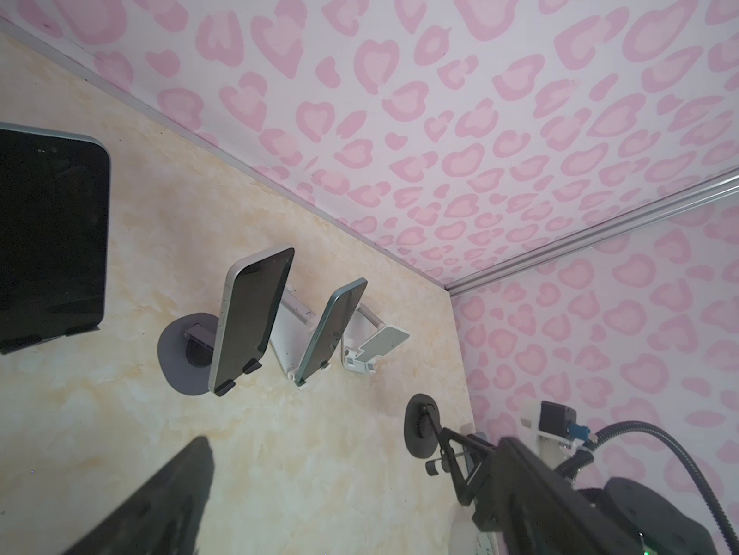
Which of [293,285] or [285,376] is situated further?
[293,285]

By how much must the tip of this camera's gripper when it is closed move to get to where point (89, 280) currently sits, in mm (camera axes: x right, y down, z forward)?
(-205, -48, 126)

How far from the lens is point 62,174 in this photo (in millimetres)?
177

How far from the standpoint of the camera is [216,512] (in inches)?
11.97

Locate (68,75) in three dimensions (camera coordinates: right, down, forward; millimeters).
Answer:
(-337, -212, 328)

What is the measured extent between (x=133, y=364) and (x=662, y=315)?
895 millimetres

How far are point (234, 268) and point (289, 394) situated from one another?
246 millimetres

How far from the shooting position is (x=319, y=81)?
41.0cm

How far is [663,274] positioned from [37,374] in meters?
0.977

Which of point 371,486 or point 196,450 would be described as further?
point 371,486

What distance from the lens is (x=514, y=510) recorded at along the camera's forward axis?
0.288 ft

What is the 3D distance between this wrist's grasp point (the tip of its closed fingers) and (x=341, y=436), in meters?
0.399

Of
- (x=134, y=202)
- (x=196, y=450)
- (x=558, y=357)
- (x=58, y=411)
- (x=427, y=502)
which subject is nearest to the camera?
(x=196, y=450)

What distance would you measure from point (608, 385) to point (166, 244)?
85.0 cm

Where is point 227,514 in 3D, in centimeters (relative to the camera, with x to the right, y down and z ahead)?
(-14.6, 22.8, 31.0)

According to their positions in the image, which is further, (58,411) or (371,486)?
(371,486)

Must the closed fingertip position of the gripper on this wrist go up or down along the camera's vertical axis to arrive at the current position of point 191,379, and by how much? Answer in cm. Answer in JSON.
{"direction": "down", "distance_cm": 5.3}

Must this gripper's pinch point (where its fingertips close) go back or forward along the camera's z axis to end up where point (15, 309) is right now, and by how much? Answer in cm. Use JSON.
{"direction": "forward", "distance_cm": 10.0}

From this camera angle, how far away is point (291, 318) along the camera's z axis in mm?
452

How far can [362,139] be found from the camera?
19.45 inches

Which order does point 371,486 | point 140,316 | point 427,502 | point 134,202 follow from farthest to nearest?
point 427,502 > point 371,486 > point 134,202 > point 140,316

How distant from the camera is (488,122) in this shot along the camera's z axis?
0.492 metres

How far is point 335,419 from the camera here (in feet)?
1.496

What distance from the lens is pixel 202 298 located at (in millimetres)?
364

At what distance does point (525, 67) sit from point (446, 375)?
0.586 meters

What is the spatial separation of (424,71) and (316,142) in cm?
18.4

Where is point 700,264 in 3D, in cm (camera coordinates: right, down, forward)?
(64.3, -2.3, 63.7)
